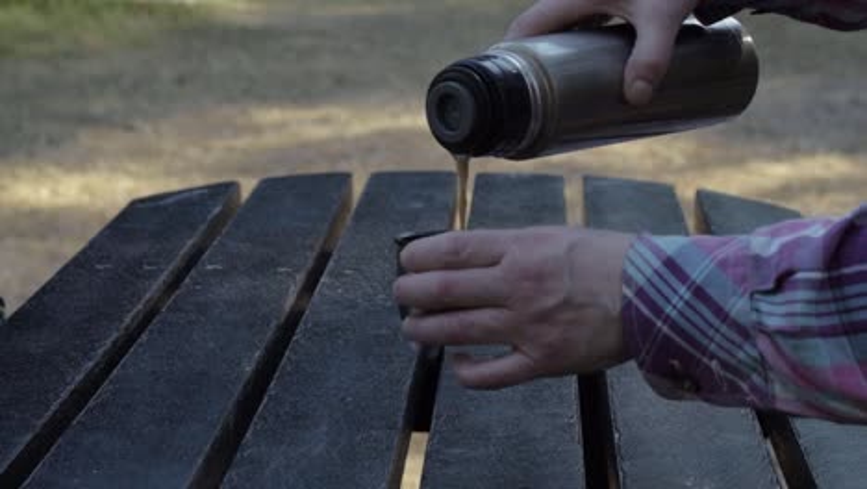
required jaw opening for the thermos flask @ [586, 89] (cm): 7.7
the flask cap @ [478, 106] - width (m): 0.062
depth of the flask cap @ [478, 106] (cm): 154.2
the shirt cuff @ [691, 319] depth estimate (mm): 1444
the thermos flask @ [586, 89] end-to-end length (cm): 22.0
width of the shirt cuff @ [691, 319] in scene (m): 0.078
